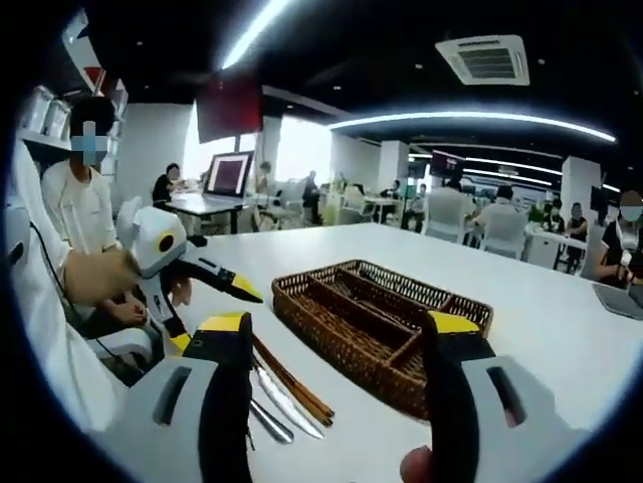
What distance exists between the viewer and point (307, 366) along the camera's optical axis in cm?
23.5

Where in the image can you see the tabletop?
(563, 322)

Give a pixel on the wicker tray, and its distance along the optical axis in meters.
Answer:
(457, 302), 0.349 meters

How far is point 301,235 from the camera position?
0.90 metres

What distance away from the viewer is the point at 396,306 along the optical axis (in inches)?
14.25

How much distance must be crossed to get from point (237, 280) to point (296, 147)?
192.99 inches

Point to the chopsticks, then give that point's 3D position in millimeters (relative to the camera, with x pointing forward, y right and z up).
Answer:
(296,387), at (193, -44, -190)

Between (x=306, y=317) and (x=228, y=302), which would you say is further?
(x=228, y=302)

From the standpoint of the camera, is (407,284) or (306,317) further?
(407,284)

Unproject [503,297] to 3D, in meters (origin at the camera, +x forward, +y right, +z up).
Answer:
(0.416, 0.457, -0.195)

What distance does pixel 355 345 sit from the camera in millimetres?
223

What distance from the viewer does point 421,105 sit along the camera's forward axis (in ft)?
10.80

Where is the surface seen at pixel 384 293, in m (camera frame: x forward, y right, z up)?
(0.383, 0.095, -0.129)

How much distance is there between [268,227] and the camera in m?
2.78

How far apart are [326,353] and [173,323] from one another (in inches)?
7.93

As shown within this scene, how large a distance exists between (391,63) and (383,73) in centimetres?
33.6

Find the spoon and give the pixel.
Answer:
(269, 423)

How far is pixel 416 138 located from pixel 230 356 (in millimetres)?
5986

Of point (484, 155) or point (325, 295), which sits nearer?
point (325, 295)

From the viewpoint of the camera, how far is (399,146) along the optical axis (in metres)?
5.34

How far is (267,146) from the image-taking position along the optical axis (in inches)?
168.24
